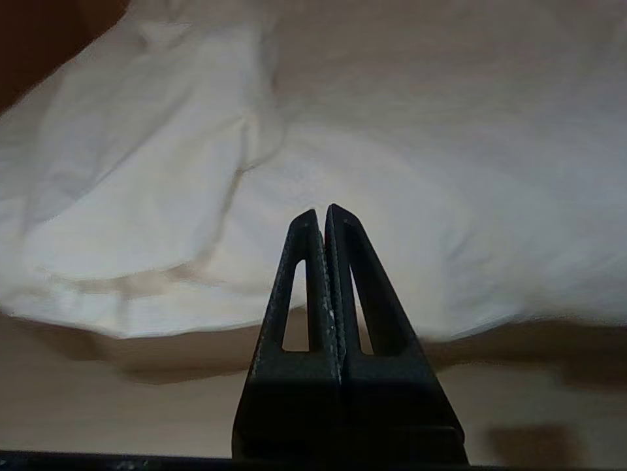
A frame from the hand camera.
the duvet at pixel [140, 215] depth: 0.49 m
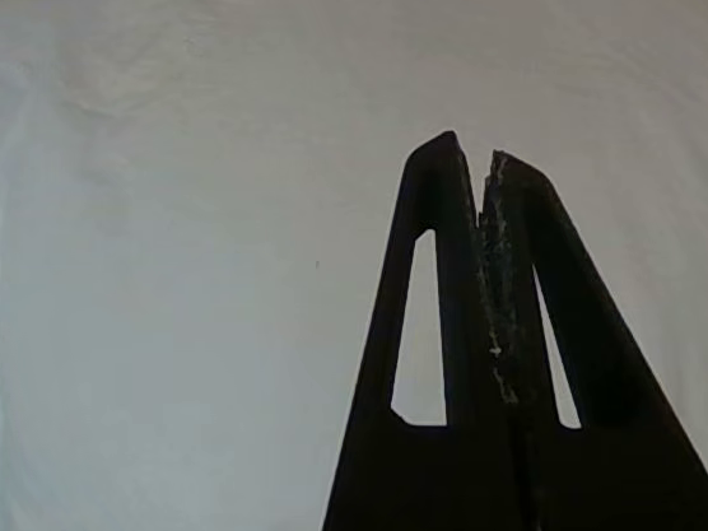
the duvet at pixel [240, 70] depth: 0.40 m
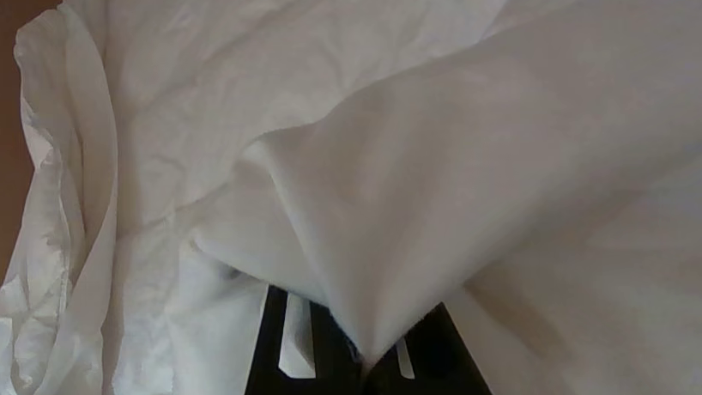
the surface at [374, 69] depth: 0.66 m
